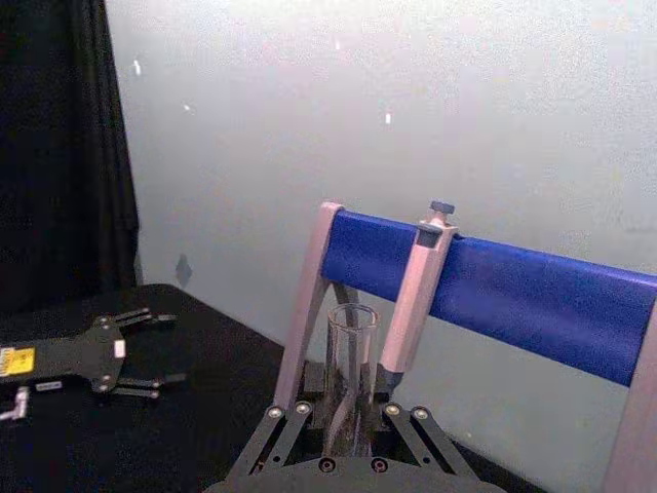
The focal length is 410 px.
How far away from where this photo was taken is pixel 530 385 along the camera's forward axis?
41.3cm

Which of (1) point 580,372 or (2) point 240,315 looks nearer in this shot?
(1) point 580,372

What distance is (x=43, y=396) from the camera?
20.05 inches

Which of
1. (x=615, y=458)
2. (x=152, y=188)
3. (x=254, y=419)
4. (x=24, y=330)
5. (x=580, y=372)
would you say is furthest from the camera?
(x=152, y=188)

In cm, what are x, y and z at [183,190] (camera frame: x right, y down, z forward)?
(-28.5, -11.2, 80.5)

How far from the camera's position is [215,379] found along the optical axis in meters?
0.572

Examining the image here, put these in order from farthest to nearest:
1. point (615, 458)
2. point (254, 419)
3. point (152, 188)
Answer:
point (152, 188), point (254, 419), point (615, 458)

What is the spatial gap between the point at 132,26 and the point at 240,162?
0.421m

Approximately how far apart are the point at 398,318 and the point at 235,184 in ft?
1.512

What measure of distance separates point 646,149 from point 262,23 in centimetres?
49.4

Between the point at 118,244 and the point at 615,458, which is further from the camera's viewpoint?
the point at 118,244

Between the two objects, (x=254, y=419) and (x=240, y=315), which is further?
(x=240, y=315)

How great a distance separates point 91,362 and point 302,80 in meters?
0.417

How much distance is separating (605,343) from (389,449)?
192mm

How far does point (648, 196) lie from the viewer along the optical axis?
0.321 meters

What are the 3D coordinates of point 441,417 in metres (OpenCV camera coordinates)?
(0.141, 0.208, 0.490)

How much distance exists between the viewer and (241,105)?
0.639 m

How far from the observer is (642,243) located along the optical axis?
329 mm

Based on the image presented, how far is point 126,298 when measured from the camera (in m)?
0.818

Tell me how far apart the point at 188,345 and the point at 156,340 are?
0.058 metres

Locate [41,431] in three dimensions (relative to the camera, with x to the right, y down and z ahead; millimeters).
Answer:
(-322, 209, 453)

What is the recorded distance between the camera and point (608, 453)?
376 millimetres

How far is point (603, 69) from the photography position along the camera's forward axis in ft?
1.067
